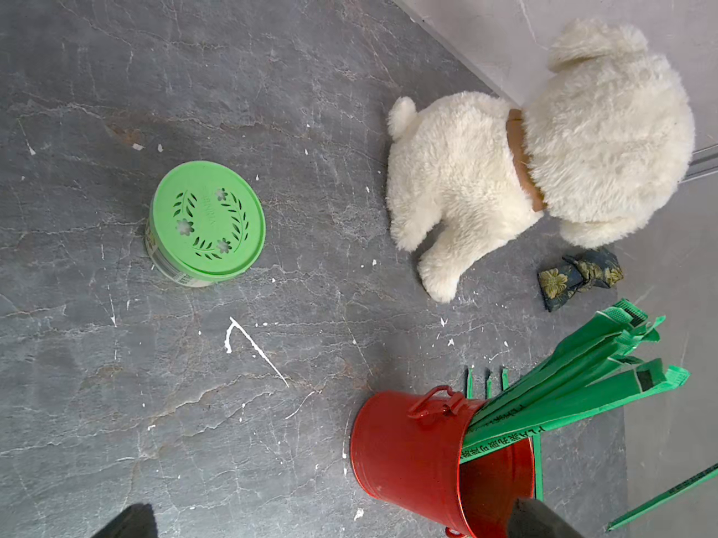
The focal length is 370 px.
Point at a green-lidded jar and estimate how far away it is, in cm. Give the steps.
Position in the image: (207, 217)
Opposite edges: (150, 214), (264, 237)
Size in pixels = √((264 - 150)² + (237 - 214)²) = 116 px
True size ≈ 6.7 cm
Distance from the camera = focal length × true size / size in pixels = 370 × 6.7 / 116 = 21.4 cm
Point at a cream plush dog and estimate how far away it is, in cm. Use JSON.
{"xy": [598, 146], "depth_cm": 26.4}
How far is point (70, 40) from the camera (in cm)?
23.3
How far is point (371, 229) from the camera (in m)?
0.36
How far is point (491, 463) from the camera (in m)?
0.30
